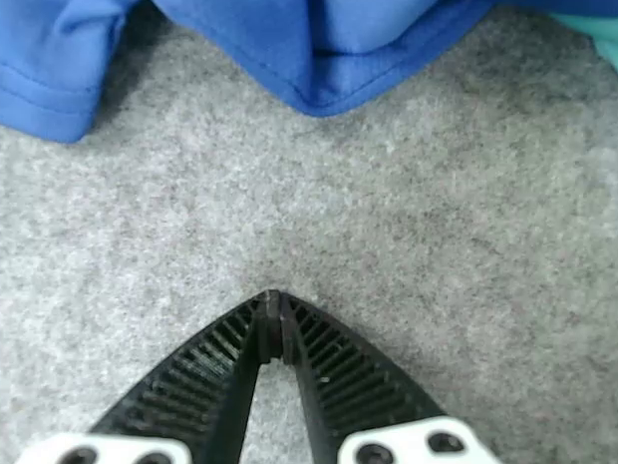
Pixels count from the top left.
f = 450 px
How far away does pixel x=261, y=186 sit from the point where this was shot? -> 120 millimetres.
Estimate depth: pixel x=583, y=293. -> 119 millimetres.
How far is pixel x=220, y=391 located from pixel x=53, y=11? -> 94 millimetres.
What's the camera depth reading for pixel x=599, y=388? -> 120 millimetres.
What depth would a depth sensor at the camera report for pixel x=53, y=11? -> 105 millimetres.
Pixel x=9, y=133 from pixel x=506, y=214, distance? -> 134 millimetres.
